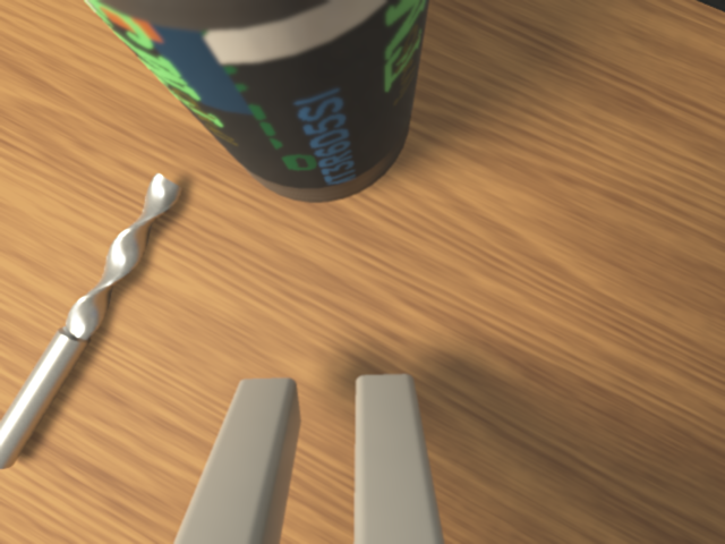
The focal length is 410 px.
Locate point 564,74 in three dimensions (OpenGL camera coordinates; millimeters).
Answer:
(64, 63, -130)

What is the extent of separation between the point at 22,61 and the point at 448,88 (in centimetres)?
14.4

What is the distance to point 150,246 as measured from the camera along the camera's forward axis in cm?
13.0

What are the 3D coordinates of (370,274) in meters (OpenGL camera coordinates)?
(0.003, -0.001, -0.126)

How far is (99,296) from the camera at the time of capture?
12.2 centimetres

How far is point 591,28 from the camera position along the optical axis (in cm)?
13.1

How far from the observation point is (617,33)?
5.13 inches

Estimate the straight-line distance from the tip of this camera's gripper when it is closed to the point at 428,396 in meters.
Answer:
0.036

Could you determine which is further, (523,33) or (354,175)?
(523,33)

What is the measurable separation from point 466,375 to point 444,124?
0.079 metres

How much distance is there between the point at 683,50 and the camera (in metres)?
0.129

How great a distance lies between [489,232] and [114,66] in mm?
136

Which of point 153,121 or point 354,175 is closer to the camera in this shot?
point 354,175

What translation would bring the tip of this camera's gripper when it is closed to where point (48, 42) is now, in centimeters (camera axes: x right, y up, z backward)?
(-9.9, 10.9, -3.9)

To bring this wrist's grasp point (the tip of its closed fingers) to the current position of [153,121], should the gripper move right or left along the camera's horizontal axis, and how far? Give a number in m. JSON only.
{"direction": "left", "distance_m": 0.061}

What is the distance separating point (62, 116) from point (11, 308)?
0.065 metres

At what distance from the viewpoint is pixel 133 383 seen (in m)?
0.126

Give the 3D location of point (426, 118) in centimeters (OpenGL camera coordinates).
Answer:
(2.1, 4.9, -13.0)

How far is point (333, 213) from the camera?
129mm

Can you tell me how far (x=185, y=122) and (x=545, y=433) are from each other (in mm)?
148

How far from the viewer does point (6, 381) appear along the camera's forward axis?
0.128 m

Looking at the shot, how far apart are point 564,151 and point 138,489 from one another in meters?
0.167

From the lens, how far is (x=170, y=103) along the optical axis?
0.442 ft
